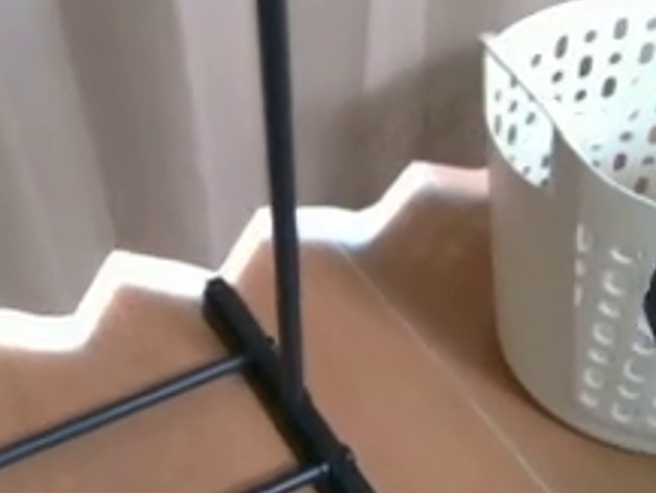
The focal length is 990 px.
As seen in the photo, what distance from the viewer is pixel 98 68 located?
93.3cm

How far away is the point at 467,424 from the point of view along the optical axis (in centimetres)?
99.6

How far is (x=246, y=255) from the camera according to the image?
1.175 metres

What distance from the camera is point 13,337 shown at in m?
1.080

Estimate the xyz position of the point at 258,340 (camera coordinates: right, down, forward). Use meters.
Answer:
(-0.076, 0.100, 1.043)

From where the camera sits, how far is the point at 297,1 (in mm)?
994

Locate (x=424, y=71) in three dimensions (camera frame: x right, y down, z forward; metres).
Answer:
(0.102, -0.191, 1.117)

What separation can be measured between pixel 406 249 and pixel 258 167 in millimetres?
212

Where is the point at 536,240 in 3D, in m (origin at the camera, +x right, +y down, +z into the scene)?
(0.172, -0.004, 0.855)

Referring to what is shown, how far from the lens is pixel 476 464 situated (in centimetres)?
96.1

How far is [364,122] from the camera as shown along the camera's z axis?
109.9cm

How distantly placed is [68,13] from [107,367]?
0.380m

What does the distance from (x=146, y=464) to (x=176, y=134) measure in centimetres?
33.0

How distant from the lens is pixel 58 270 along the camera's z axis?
3.364ft

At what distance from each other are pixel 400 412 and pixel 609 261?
0.300 meters

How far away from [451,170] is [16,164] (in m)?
0.547

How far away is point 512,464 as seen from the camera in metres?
0.962

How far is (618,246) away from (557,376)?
20.4 cm
